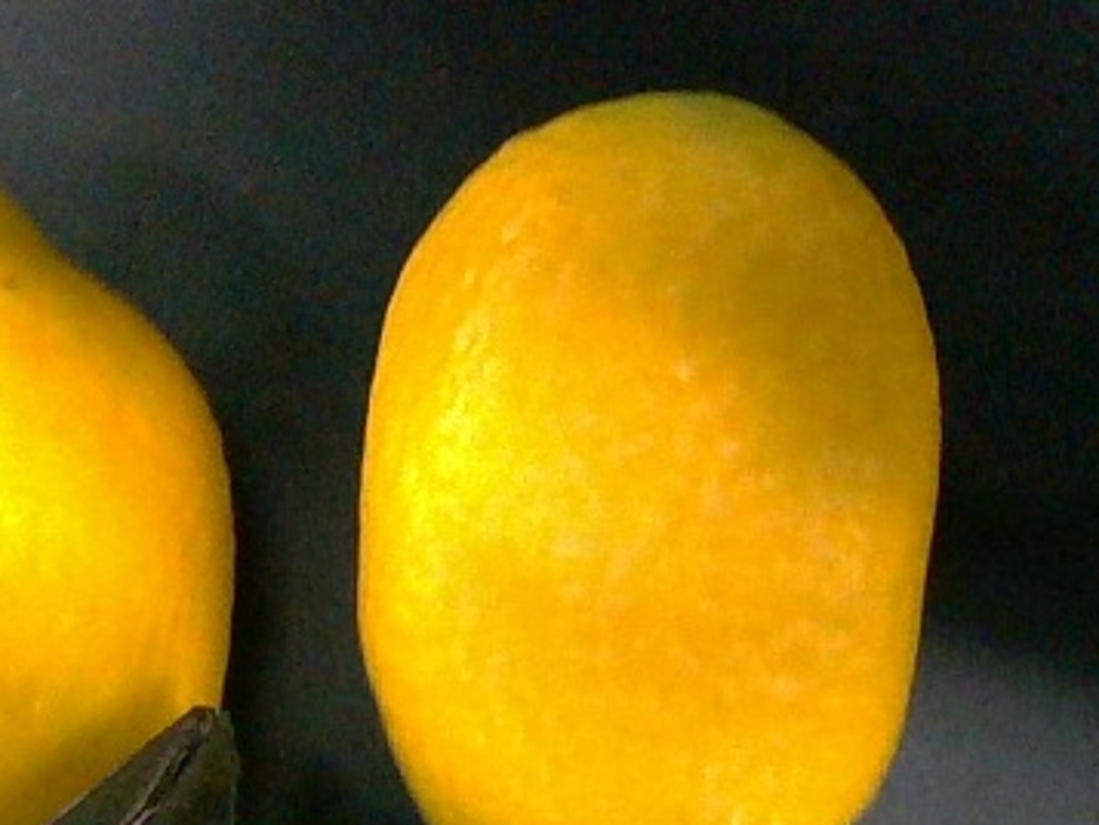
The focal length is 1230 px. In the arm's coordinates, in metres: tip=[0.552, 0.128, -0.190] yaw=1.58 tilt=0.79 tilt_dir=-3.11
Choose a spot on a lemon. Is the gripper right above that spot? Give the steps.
Lemon: at (651, 531)
Spot straight below the gripper: (719, 758)
Gap right in the picture ≈ -0.006 m
Gap up in the picture ≈ 0.016 m
Picture right, in the arm's axes = (cos(yaw), sin(yaw)) = (cos(1.58), sin(1.58)) = (-0.009, 1.000)
Picture up, in the arm's axes = (-sin(yaw), cos(yaw)) = (-1.000, -0.009)
Move = gap right × picture right + gap up × picture up = -0.006 × (-0.009, 1.000) + 0.016 × (-1.000, -0.009) = (-0.016, -0.006) m
Target = tip + move = (0.552, 0.128) + (-0.016, -0.006) = (0.536, 0.122) m
Distance to move = √((-0.016)² + (-0.006)²) = 0.017 m
Lined up (within 0.02 m)? 0.017 < 0.02, so yes
